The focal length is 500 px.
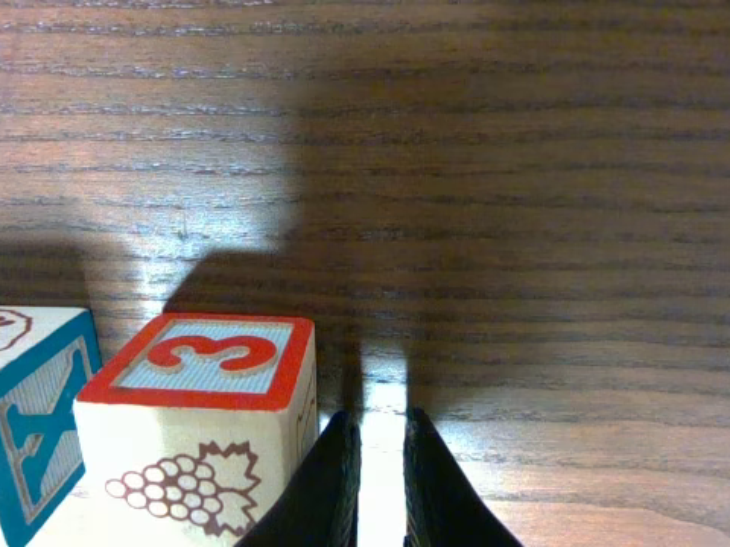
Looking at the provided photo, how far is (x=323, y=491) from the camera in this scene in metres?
0.07

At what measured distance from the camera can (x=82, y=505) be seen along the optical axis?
0.11 metres

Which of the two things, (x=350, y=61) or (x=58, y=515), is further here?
(x=58, y=515)

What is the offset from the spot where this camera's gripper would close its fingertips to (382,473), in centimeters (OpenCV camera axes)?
(0.3, 0.8, 0.9)

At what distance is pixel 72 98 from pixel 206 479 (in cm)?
6.5

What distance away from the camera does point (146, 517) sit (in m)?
0.07

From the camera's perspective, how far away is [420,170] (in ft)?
0.27

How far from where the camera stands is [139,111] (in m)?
0.08

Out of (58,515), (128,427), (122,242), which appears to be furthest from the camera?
(58,515)

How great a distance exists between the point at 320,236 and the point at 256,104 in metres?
0.02

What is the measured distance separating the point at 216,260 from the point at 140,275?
1.5 cm

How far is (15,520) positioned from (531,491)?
0.09 metres

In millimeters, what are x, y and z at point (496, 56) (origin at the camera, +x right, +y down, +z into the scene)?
(21, -34, 77)

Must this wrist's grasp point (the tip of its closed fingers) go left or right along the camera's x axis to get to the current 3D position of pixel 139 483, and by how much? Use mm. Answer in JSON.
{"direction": "left", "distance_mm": 34}

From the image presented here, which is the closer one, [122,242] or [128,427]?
[128,427]

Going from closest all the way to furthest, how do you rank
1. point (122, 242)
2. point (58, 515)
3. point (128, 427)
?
point (128, 427) < point (122, 242) < point (58, 515)

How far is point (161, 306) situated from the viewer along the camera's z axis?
0.09 m

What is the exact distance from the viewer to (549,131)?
0.263 feet

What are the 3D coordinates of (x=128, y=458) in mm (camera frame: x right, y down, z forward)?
(-34, 26, 71)

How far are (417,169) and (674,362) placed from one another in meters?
0.06

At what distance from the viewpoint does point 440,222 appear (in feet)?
0.28

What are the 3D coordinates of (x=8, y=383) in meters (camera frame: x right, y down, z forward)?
(-0.054, 0.017, 0.074)

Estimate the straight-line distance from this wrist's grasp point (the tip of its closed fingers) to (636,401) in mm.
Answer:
53

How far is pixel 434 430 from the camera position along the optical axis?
0.08m

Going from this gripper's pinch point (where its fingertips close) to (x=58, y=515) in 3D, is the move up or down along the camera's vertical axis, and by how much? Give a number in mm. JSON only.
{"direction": "down", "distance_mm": 20}

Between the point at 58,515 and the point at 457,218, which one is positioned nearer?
the point at 457,218
